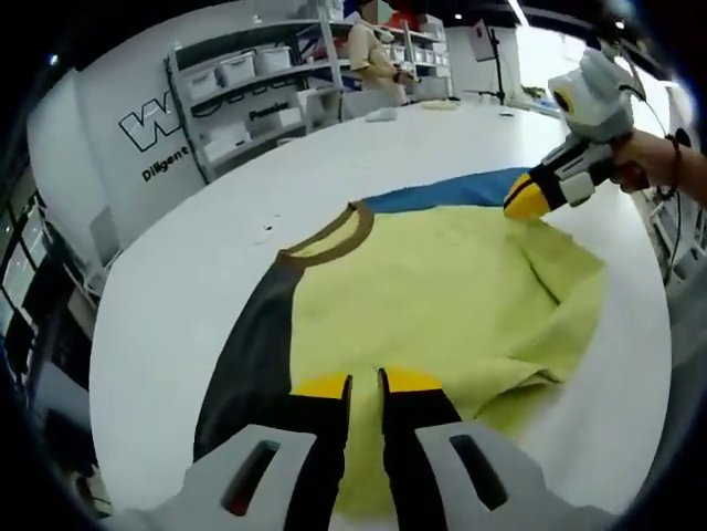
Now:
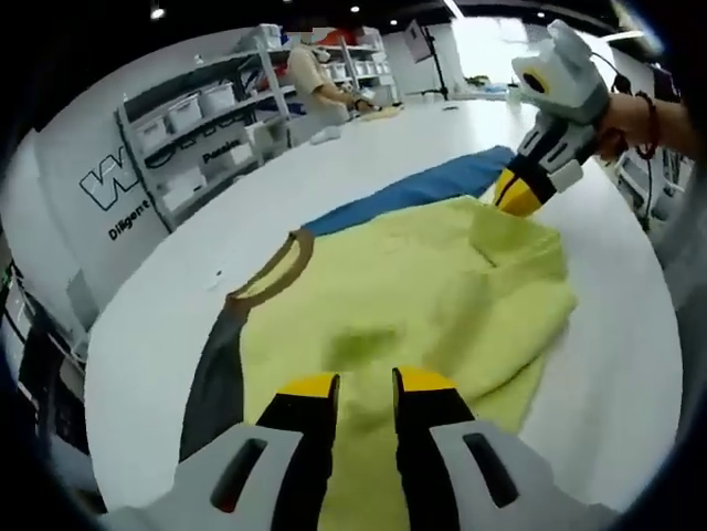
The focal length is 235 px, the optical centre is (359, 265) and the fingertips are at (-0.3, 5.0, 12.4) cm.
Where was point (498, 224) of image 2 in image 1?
[547, 237]
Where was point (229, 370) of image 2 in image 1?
[279, 324]
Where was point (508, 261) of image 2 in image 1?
[550, 274]
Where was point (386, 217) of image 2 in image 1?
[445, 209]
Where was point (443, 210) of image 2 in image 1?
[499, 215]
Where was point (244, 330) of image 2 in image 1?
[298, 286]
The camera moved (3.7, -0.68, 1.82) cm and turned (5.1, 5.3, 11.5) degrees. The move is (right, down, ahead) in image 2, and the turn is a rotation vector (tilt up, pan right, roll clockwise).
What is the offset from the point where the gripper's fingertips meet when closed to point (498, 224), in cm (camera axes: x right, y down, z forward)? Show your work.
In image 1: (547, 237)
Lens distortion: too large to triangulate
Depth: about 19.5 cm
Right of the camera: about 13.4 cm
Down from the camera: about -4.0 cm
Offset = (right, down, depth) - fingertips = (13.4, -4.0, 19.5) - (-0.3, 5.0, 12.4) = (13.7, -9.0, 7.1) cm
Between the fingers? no
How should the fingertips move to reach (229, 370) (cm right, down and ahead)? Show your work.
In image 1: (279, 324)
Lens distortion: too large to triangulate
Depth: about 17.2 cm
Right of the camera: about -11.7 cm
Down from the camera: about 9.3 cm
Offset = (right, down, depth) - fingertips = (-11.7, 9.3, 17.2) - (-0.3, 5.0, 12.4) = (-11.4, 4.3, 4.8) cm
Between the fingers? no
